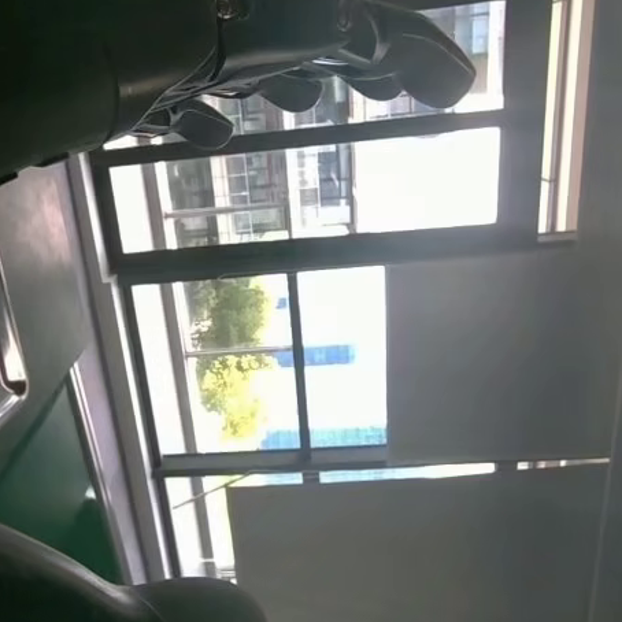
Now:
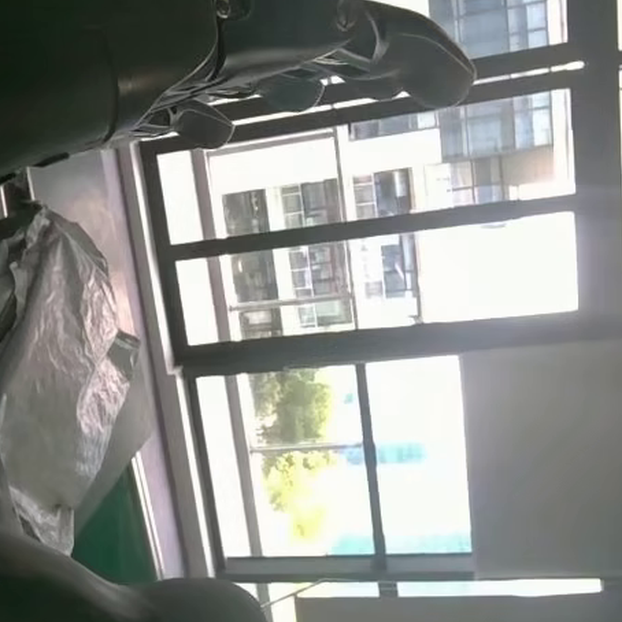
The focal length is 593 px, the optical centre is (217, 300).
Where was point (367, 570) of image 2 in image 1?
[293, 462]
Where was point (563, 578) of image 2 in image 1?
[464, 463]
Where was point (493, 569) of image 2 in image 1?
[405, 457]
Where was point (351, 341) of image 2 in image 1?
[284, 251]
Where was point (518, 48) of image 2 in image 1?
out of view
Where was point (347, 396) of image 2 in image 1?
[279, 302]
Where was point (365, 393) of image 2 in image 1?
[295, 301]
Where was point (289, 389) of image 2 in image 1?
[224, 295]
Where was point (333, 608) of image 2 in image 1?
[261, 496]
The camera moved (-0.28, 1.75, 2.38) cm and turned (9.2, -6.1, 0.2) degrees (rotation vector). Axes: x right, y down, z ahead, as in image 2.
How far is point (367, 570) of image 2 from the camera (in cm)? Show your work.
Same point in image 1: (293, 462)
Lens distortion: small
Without the rotation = (293, 462) rotated by (-9.2, 6.1, -0.2) degrees = (366, 574)
Shift in y = 574 - 570 = 4 px, too small to triangulate
Depth ≈ 306.1 cm
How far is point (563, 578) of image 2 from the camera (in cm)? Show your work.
Same point in image 1: (464, 463)
Lens distortion: small
Without the rotation = (464, 463) rotated by (-9.2, 6.1, -0.2) degrees = (561, 583)
Shift in y = 583 - 578 = 5 px, too small to triangulate
Depth ≈ 269.0 cm
